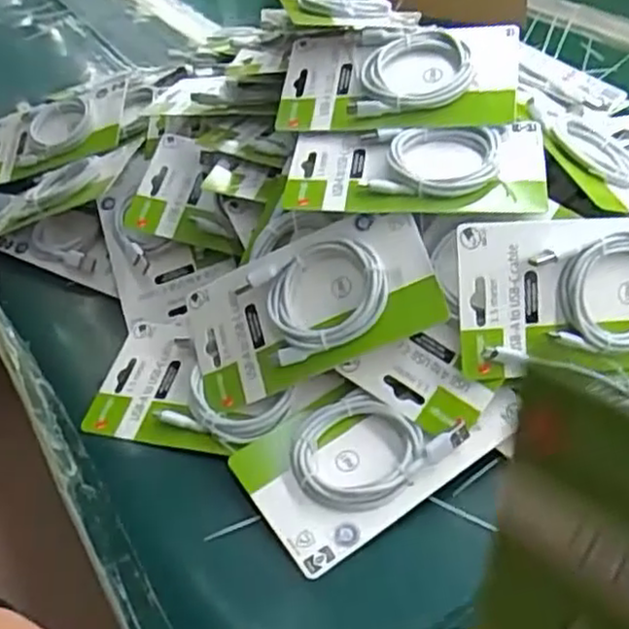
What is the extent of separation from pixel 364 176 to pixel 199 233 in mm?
160

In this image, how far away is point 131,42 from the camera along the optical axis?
116.4 cm

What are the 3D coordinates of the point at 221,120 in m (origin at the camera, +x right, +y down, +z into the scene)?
(-0.081, -0.169, 0.637)

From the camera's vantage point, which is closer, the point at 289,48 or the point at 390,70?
the point at 390,70

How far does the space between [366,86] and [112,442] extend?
31.6 centimetres

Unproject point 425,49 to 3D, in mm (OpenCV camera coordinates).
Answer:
(84, -201, 550)

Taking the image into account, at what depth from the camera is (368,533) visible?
0.439 m

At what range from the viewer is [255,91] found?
62.2 cm

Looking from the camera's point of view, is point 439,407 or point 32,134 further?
point 32,134

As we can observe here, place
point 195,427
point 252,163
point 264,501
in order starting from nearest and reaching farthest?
point 264,501 < point 195,427 < point 252,163

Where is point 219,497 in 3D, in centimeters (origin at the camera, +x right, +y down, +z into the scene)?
(-6.1, 11.7, 47.4)

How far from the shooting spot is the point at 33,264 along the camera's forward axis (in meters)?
0.699

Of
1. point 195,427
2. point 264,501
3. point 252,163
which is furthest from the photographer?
point 252,163

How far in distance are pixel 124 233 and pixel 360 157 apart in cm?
22.1

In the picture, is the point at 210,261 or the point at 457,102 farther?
the point at 210,261

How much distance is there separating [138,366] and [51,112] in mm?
402

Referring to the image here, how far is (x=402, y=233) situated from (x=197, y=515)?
0.229 meters

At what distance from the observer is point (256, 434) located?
0.488 metres

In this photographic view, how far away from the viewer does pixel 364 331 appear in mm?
483

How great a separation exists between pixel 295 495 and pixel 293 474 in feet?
0.041

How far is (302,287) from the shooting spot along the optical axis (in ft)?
1.686

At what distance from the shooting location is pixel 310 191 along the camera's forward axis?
0.514 meters

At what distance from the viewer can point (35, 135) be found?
0.824m
